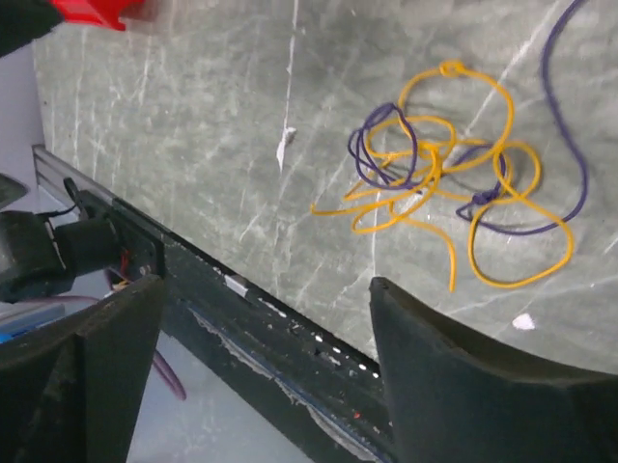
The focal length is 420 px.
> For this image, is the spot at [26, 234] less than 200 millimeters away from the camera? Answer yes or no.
no
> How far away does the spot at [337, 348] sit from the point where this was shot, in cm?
about 30.0 centimeters
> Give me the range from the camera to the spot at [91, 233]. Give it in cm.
about 45.7 centimeters
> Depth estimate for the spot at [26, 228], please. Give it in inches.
about 15.7 inches
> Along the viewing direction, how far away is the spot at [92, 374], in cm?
about 8.9 centimeters
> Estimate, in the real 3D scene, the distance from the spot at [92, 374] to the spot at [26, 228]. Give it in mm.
about 390 millimeters
